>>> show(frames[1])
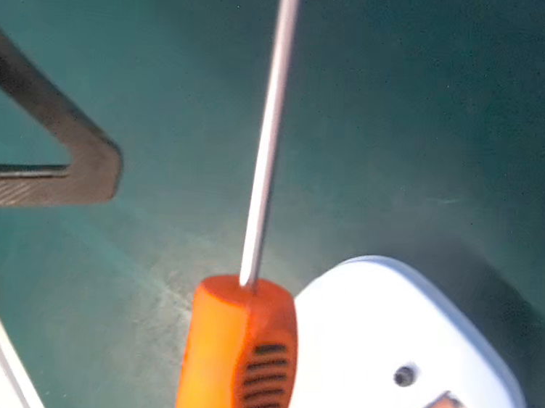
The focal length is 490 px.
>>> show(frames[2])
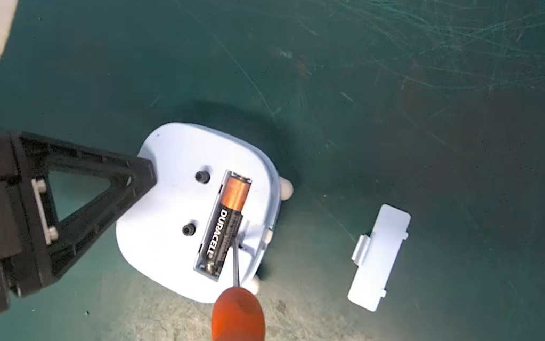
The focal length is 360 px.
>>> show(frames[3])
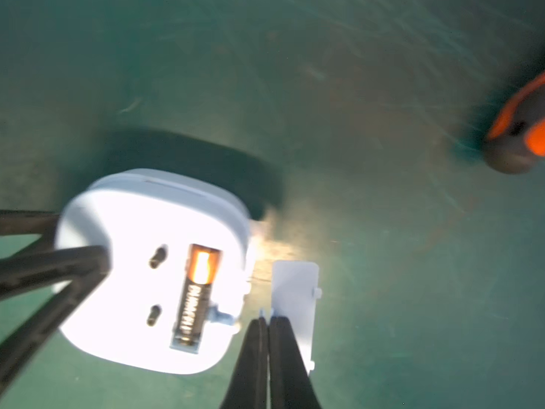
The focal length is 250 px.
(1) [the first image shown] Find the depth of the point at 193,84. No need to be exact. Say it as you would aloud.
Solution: Eleven inches.
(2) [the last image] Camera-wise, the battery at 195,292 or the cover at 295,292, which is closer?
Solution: The cover.
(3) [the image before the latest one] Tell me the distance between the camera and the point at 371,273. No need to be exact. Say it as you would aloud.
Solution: Nine inches.
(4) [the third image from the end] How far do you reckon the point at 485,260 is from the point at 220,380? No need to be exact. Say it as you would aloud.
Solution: Seven inches.
